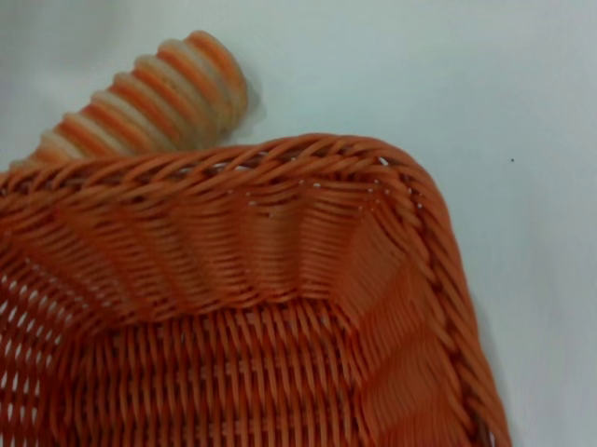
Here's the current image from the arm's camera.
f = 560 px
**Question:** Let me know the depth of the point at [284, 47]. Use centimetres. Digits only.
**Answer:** 35.8

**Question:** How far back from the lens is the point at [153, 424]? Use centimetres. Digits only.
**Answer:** 28.2

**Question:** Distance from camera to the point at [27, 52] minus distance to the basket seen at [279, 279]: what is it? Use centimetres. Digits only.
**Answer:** 8.9

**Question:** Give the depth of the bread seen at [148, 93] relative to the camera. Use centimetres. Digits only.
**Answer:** 29.5

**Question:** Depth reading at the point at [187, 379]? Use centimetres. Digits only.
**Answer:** 29.2

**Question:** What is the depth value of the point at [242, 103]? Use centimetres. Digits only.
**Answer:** 32.9

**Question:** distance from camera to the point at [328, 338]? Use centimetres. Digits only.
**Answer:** 29.6

